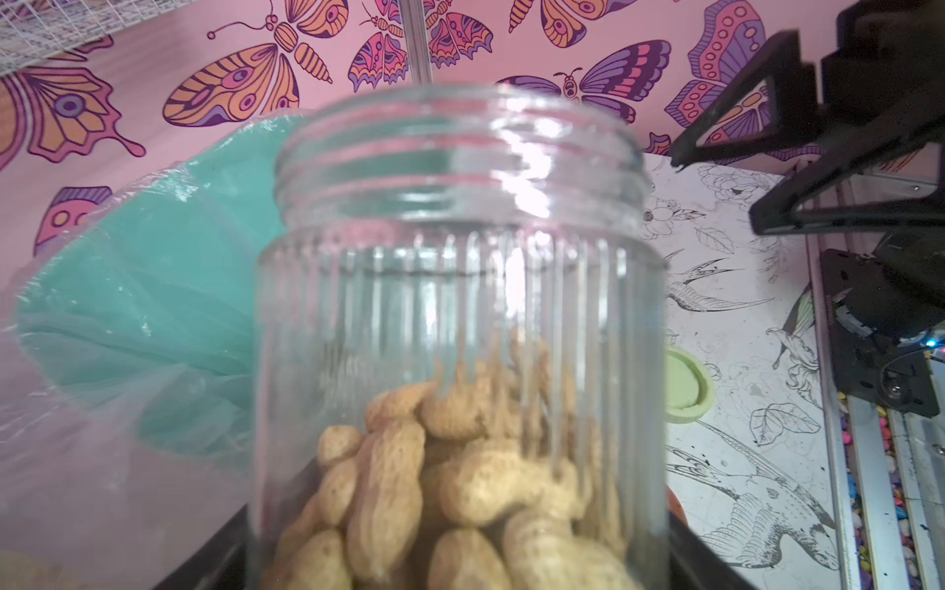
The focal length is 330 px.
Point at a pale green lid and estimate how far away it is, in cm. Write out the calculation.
Position in the image: (690, 386)
Endpoints: (690, 353), (690, 422)
Apparent span = 422 − 353 = 69 px
Physical span ≈ 7.1 cm
Depth = focal length × physical span / apparent span = 330 × 7.1 / 69 = 34.0 cm
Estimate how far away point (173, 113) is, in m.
0.405
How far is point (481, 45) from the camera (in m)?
0.652
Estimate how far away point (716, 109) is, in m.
0.210
